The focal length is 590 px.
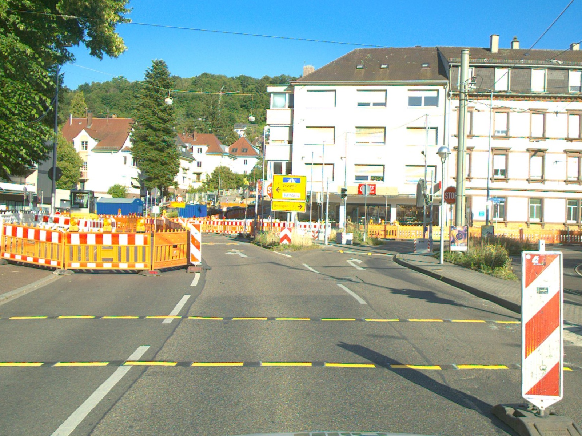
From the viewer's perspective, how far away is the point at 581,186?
46883 millimetres

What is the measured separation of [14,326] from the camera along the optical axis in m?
8.25

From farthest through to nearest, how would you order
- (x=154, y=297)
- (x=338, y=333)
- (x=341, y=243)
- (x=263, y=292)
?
(x=341, y=243) > (x=263, y=292) > (x=154, y=297) > (x=338, y=333)

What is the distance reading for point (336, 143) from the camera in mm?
49123

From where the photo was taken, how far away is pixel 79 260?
18.4 m

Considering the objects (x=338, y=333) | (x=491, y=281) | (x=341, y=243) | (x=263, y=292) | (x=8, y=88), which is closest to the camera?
(x=338, y=333)

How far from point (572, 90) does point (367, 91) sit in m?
16.7

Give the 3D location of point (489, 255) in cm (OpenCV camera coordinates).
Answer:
(592, 107, 1740)

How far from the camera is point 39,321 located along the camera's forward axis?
864 centimetres

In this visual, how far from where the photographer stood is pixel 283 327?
8184 millimetres

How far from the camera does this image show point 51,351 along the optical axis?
6708mm

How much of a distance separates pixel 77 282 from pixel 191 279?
2.56 metres

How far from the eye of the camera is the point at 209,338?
287 inches

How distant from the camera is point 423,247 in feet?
86.3

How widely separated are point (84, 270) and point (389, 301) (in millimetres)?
9103

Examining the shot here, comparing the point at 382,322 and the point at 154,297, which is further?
the point at 154,297

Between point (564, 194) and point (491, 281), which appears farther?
point (564, 194)

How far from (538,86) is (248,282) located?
41.5 m

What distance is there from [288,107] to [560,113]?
76.2 ft

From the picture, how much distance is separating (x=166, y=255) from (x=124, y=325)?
7487mm

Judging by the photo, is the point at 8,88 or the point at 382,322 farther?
the point at 8,88

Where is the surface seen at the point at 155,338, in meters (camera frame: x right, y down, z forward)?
(-1.68, 1.42, 7.33)

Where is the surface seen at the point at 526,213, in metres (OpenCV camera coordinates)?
(19.09, -0.37, 47.04)
